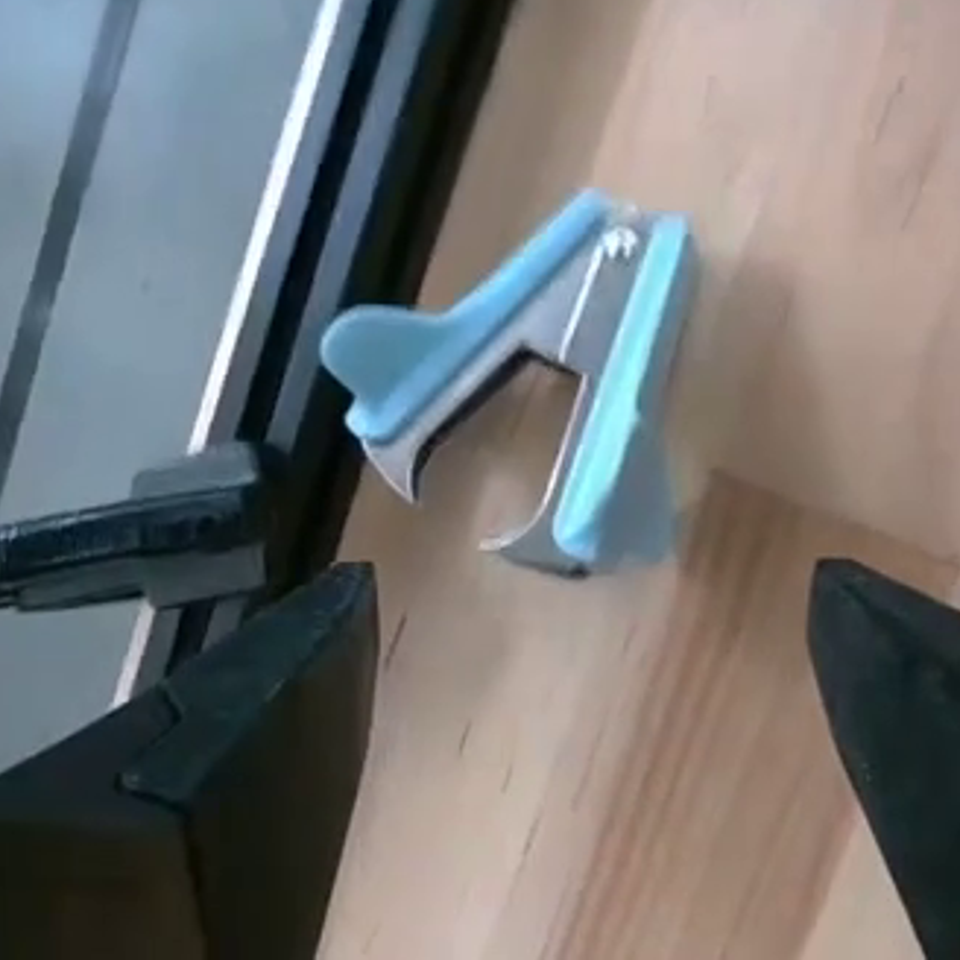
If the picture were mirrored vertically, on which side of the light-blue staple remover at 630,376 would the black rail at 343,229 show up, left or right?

Left

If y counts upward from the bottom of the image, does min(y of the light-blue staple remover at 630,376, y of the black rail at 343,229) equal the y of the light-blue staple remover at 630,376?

Yes

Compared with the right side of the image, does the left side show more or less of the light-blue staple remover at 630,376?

Less

